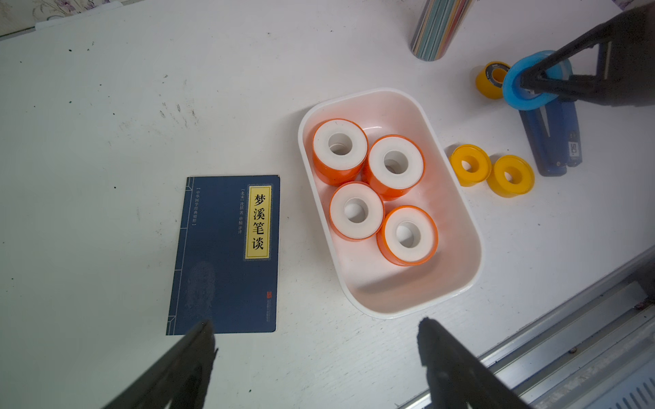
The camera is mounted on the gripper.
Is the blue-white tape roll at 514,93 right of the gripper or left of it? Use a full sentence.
To center on the blue-white tape roll at 514,93, the arm must translate right.
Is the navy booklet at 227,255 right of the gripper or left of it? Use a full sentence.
To center on the navy booklet at 227,255, the arm must translate left.
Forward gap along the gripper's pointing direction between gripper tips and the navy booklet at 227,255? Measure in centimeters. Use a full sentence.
Moving straight along its axis, the tool tip reaches the level of the navy booklet at 227,255 after 16.6cm.
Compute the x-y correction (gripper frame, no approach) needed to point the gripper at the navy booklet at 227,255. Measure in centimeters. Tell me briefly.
Shift 12.2cm to the left and 9.8cm down.
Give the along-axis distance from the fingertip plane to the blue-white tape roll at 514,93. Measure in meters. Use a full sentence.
The remaining forward travel before the fingers are even with the blue-white tape roll at 514,93 is 0.237m.
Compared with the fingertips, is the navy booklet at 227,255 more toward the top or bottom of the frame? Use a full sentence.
The navy booklet at 227,255 is closer to the top edge than the fingertips.
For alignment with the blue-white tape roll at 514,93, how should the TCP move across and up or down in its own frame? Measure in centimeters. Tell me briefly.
You'd move 22.8cm to the right and 7.3cm up.
